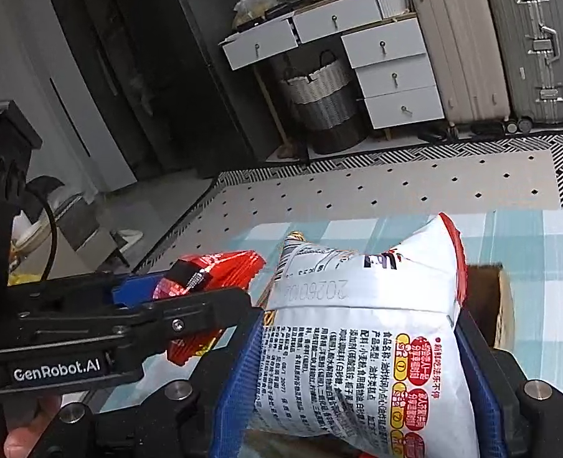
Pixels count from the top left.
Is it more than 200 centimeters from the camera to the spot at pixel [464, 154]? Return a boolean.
False
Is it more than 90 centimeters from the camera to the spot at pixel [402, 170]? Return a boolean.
True
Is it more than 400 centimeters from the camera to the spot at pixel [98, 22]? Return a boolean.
False
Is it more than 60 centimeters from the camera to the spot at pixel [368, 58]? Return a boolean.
True
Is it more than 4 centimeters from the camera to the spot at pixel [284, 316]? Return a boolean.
True
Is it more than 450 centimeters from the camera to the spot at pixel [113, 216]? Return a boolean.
False
